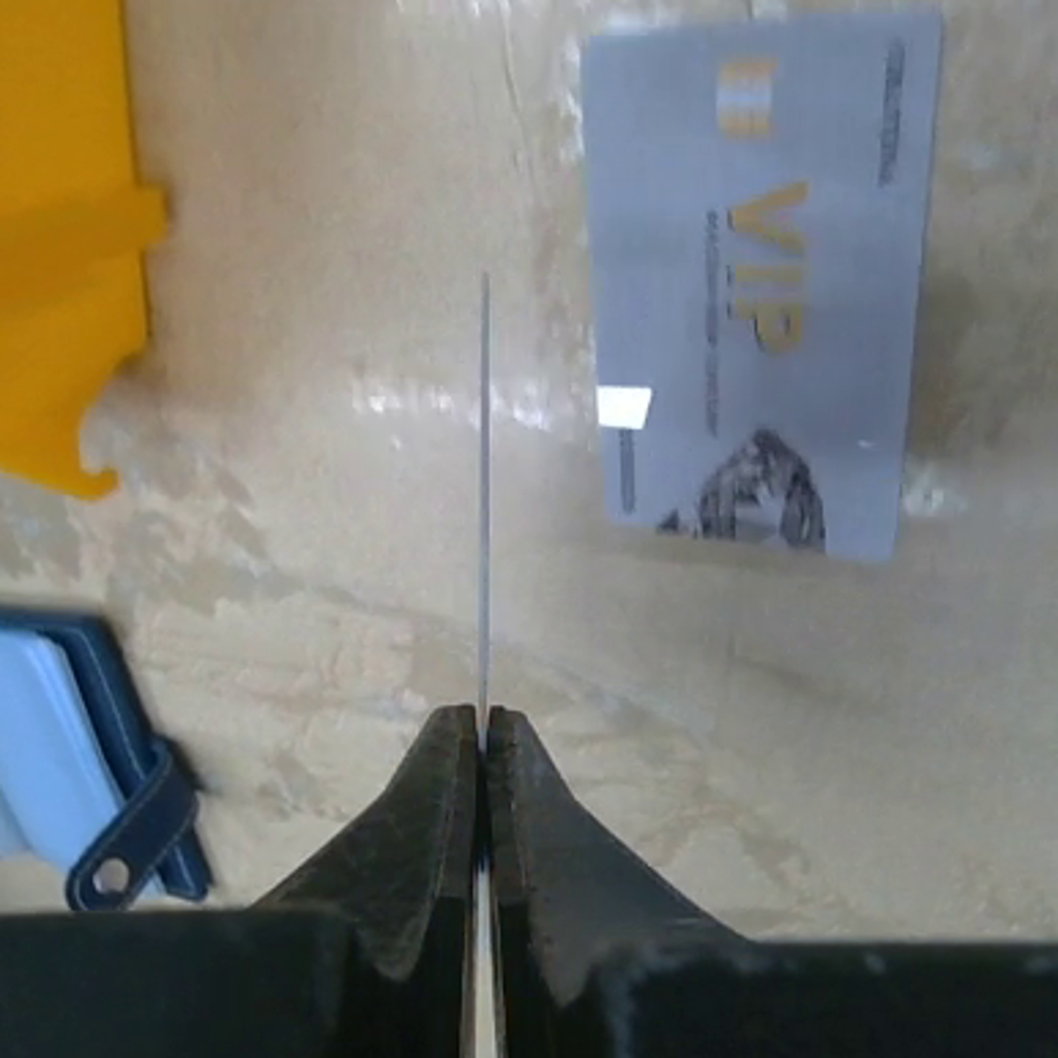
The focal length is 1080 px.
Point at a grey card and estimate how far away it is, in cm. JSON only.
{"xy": [761, 151], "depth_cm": 16.3}
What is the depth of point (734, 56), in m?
0.159
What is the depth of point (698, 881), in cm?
24.4
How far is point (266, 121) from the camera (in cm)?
20.0
